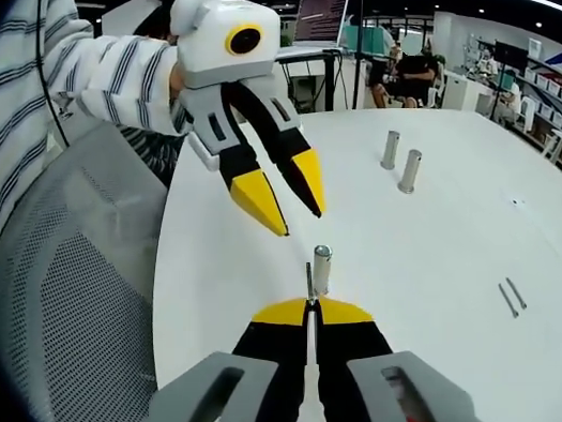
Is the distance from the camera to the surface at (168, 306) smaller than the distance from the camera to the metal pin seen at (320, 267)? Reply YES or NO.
NO
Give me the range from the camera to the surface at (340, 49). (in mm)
502 millimetres
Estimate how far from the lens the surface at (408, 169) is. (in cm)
28.2 centimetres
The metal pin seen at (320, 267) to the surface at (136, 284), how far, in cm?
24.1 centimetres
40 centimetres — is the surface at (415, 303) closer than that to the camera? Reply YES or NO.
YES
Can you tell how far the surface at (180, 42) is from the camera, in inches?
4.7 inches
